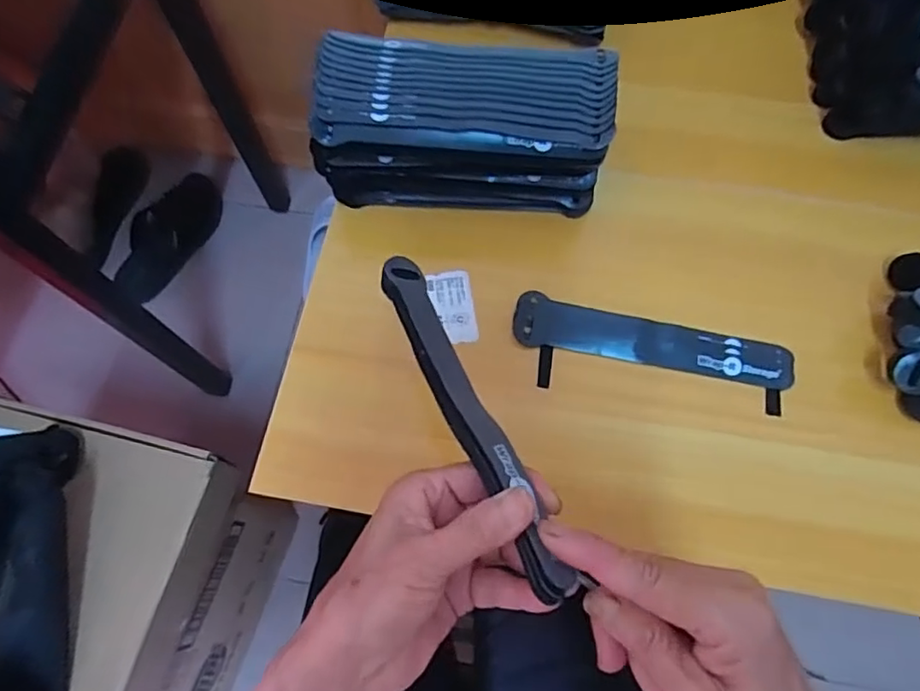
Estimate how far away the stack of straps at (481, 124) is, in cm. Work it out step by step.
Edge pixels: (309, 116), (613, 137)
Real size ≈ 22.6 cm
Size in pixels = √((613 - 309)² + (137 - 116)²) = 305 px
Focal length ≈ 590 px
Depth = focal length · real size / size in pixels = 590 · 22.6 / 305 = 43.7 cm
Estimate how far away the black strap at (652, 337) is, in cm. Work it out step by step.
Edge pixels: (513, 315), (794, 377)
Real size ≈ 21.0 cm
Size in pixels = √((794 - 513)² + (377 - 315)²) = 288 px
Depth = focal length · real size / size in pixels = 590 · 21.0 / 288 = 43.0 cm
